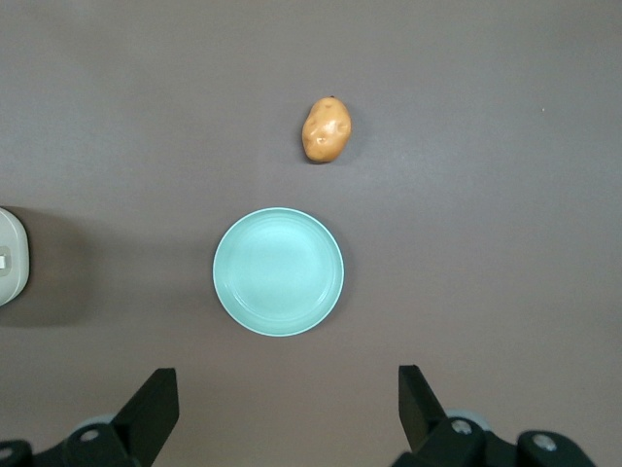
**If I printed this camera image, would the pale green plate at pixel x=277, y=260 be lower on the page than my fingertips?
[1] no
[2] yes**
[1] no

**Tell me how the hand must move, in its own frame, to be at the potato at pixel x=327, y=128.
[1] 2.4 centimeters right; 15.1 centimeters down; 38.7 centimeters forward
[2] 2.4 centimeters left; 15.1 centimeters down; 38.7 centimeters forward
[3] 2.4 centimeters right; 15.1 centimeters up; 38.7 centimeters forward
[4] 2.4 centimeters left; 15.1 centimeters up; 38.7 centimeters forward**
[3] 2.4 centimeters right; 15.1 centimeters up; 38.7 centimeters forward

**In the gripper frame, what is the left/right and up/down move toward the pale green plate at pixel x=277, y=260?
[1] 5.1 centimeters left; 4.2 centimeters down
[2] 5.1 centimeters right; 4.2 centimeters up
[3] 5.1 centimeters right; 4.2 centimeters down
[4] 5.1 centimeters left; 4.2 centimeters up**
[1] 5.1 centimeters left; 4.2 centimeters down

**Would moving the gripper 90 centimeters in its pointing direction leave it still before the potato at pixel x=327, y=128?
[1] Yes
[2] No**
[2] No

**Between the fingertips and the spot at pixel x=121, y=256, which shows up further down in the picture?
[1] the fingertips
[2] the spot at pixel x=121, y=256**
[1] the fingertips

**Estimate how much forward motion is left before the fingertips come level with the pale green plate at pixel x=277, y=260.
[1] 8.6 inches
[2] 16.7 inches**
[2] 16.7 inches

